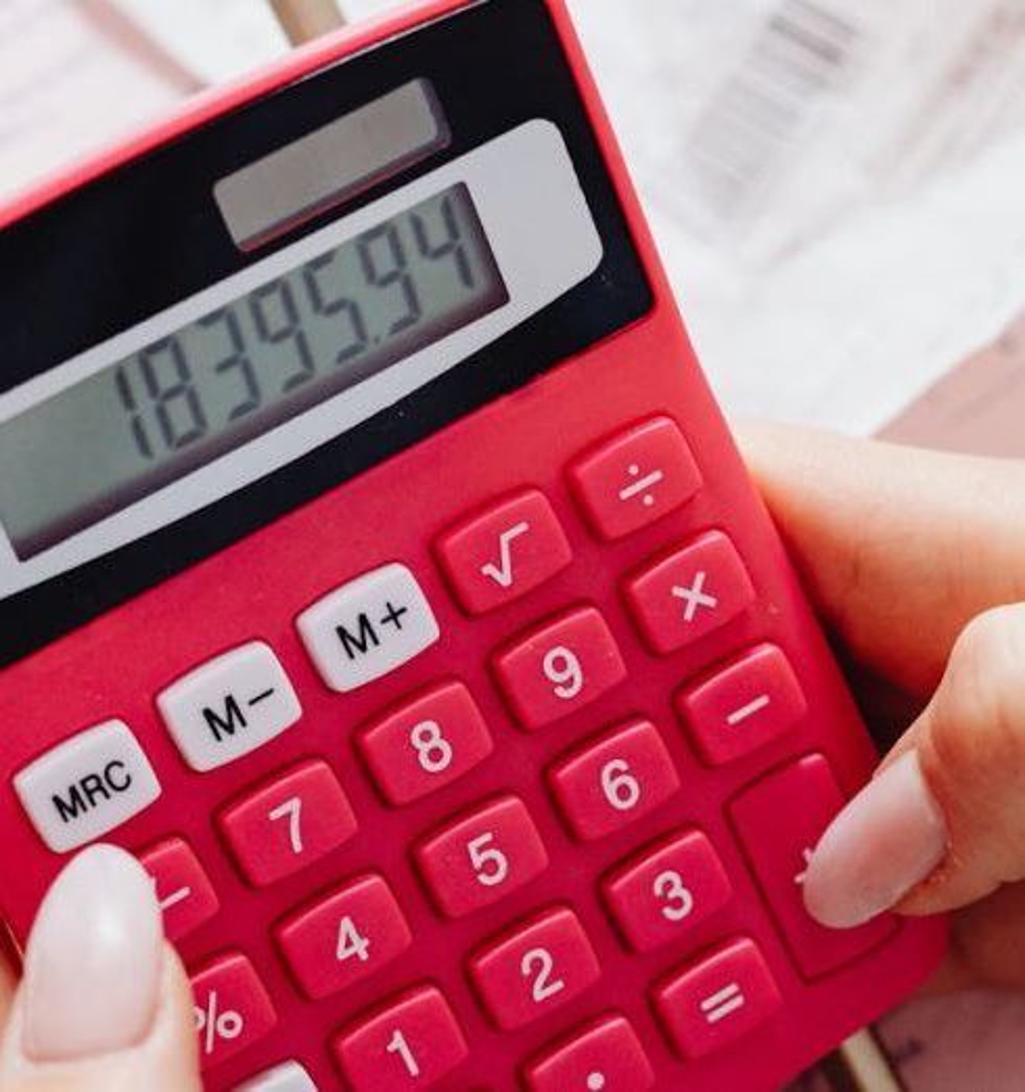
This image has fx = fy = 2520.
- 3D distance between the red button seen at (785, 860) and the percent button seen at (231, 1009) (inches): 2
